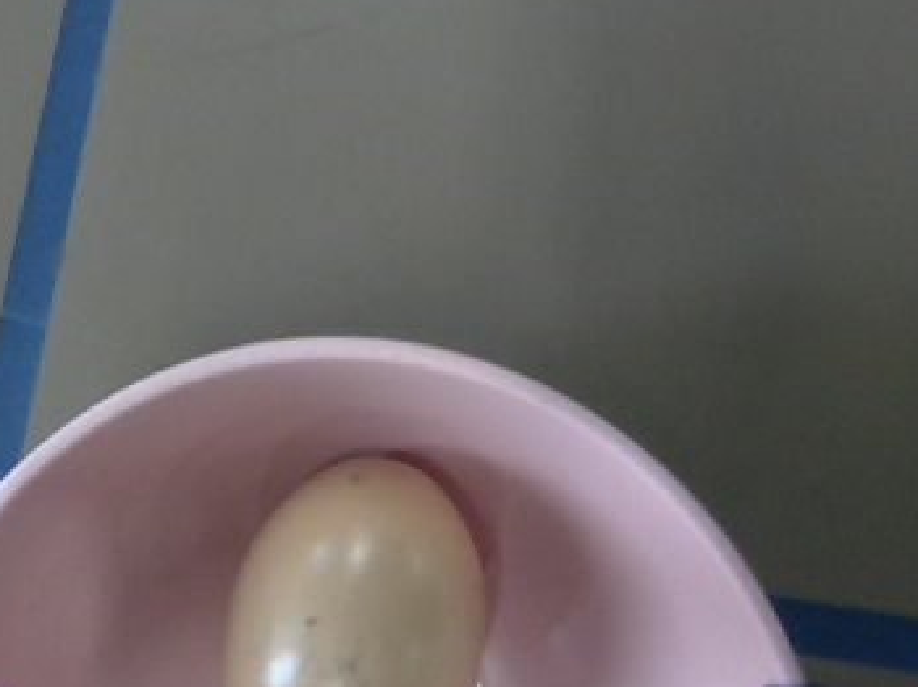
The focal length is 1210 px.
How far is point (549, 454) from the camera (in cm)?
19.1
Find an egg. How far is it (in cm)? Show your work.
Position in the image: (355, 635)
Edge pixels: (228, 628), (481, 657)
Apparent size = √((481 - 228)² + (657 - 628)²) = 255 px
True size ≈ 4.2 cm
Distance from the camera = focal length × true size / apparent size = 1210 × 4.2 / 255 = 19.9 cm
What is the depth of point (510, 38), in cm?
24.9
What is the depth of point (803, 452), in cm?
23.1
